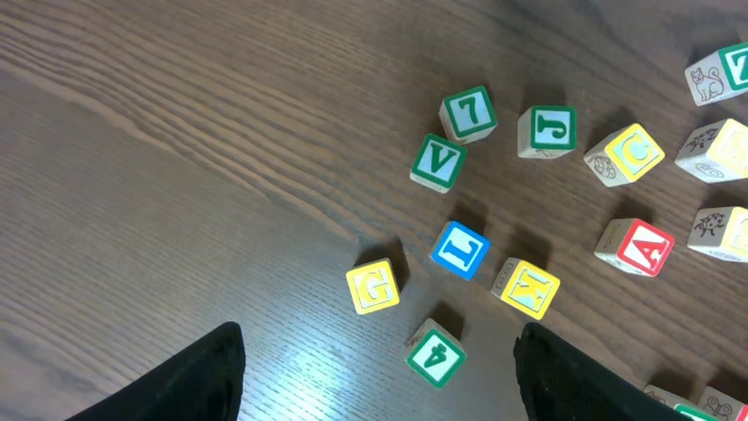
Query: If a wiper moved rightward across the whole photo, which would it pass later, the yellow-faced cube at <372, 284> or the block at <627, 153>?
1) the block 2) the yellow-faced cube
Result: 1
Query: Does the yellow-faced cube at <372, 284> sit sideways between the block at <627, 153> and the image's left edge?
1) yes 2) no
Result: 1
